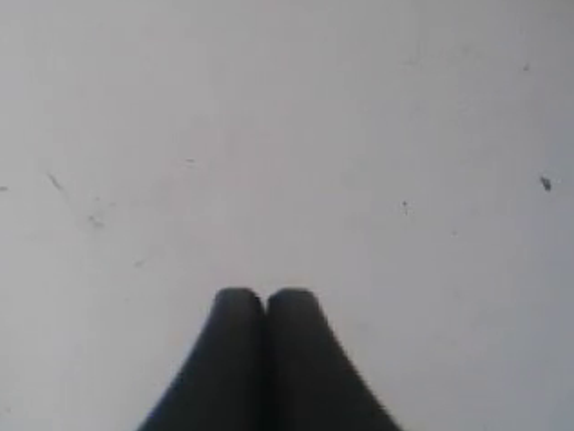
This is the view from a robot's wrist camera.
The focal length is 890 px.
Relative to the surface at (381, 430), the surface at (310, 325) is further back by 0.8 inches.
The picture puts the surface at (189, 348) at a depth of 10.9 inches.
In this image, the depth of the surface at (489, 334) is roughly 11.1 inches.
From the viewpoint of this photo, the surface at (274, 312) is 4.3 inches away.
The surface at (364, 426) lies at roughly 3.4 inches from the camera.
